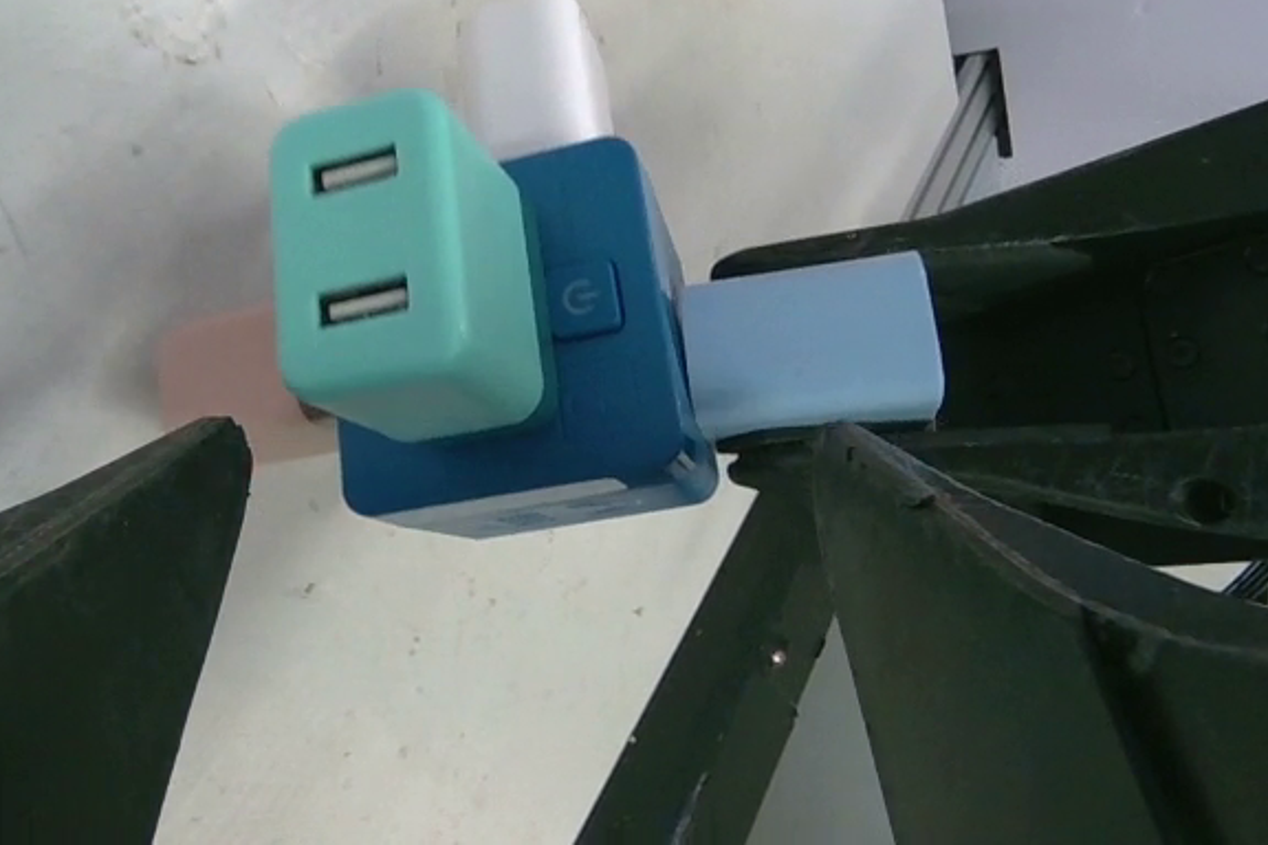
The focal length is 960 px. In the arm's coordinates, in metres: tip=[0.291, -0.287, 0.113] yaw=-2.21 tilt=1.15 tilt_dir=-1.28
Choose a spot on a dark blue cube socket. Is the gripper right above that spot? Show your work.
Dark blue cube socket: at (613, 461)
Where the gripper would land: (509, 434)
Offset right in the image ≈ 0.009 m
Offset up in the image ≈ -0.004 m
Image right, in the arm's axes = (cos(yaw), sin(yaw)) = (cos(-2.21), sin(-2.21)) = (-0.597, -0.803)
Image up, in the arm's axes = (-sin(yaw), cos(yaw)) = (0.803, -0.597)
Move = offset right × image right + offset up × image up = 0.009 × (-0.597, -0.803) + (-0.004) × (0.803, -0.597) = (-0.009, -0.005) m
New position = tip + move = (0.291, -0.287) + (-0.009, -0.005) = (0.282, -0.292) m
Distance to move = √((-0.009)² + (-0.005)²) = 0.010 m
Lined up (within 0.02 m)? 0.010 < 0.02, so yes
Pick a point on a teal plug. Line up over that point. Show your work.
Teal plug: at (403, 240)
Where the gripper would land: (509, 434)
Offset right in the image ≈ -0.033 m
Offset up in the image ≈ 0.029 m
Image right, in the arm's axes = (cos(yaw), sin(yaw)) = (cos(-2.21), sin(-2.21)) = (-0.597, -0.803)
Image up, in the arm's axes = (-sin(yaw), cos(yaw)) = (0.803, -0.597)
Move = offset right × image right + offset up × image up = -0.033 × (-0.597, -0.803) + 0.029 × (0.803, -0.597) = (0.043, 0.009) m
New position = tip + move = (0.291, -0.287) + (0.043, 0.009) = (0.334, -0.278) m
Distance to move = √(0.043² + 0.009²) = 0.044 m
Lined up already (within 0.02 m)? 0.044 ≥ 0.02, so no
